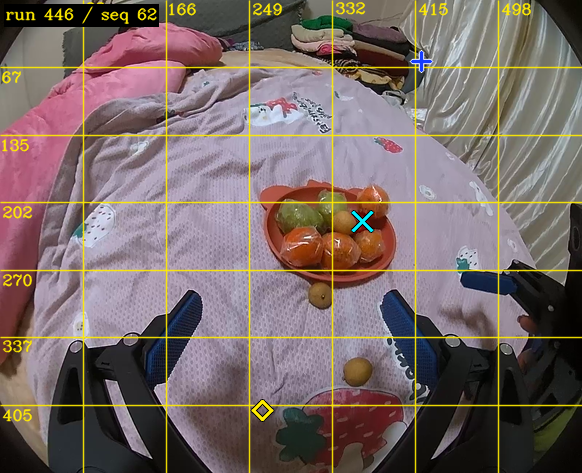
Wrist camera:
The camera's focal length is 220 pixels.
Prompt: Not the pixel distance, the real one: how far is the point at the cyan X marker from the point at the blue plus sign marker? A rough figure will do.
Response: 1922 millimetres.

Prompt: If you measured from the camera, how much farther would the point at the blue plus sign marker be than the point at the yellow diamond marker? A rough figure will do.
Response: 1045 millimetres.

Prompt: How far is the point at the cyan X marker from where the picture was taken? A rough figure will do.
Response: 255 millimetres.

